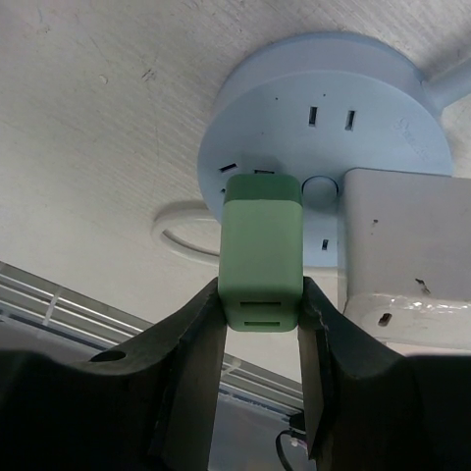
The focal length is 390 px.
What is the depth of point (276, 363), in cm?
35.7
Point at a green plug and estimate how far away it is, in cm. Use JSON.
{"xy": [261, 265], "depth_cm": 11.7}
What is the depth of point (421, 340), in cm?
12.4
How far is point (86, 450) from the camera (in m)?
0.044
